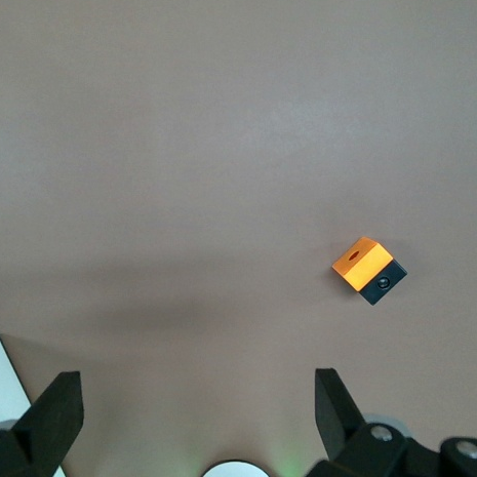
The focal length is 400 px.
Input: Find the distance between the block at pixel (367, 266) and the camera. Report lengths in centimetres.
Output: 58
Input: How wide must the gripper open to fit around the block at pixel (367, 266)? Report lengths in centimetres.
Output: 9
